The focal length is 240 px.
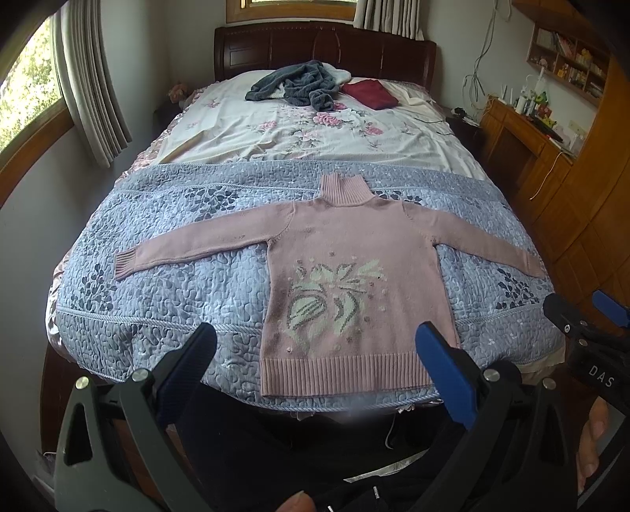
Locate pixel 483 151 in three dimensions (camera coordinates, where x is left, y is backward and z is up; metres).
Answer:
(-1.697, -1.852, 1.096)

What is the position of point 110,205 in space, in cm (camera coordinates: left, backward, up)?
(75.6, -63.8, 19.8)

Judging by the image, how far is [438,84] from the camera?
63.12 inches

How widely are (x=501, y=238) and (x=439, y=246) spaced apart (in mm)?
299

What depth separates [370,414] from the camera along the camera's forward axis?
17.34 inches

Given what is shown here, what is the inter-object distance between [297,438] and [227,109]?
1620 mm

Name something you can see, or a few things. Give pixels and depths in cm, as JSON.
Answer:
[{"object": "quilt", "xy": [177, 284], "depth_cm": 50.8}, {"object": "grey garment", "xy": [299, 85], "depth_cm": 119.0}]

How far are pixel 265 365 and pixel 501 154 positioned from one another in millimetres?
2630

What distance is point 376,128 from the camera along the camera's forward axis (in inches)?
42.38

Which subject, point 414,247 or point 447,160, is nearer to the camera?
point 414,247

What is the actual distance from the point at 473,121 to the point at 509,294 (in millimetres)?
1914

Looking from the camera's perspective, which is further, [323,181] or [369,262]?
[323,181]

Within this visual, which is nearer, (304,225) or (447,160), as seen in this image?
(304,225)

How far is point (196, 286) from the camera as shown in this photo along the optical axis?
0.518 meters

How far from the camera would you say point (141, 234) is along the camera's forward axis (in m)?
0.594

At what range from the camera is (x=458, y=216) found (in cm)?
70.2

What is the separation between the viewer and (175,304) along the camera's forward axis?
0.481 metres

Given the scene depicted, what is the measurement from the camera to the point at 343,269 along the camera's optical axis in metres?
0.583
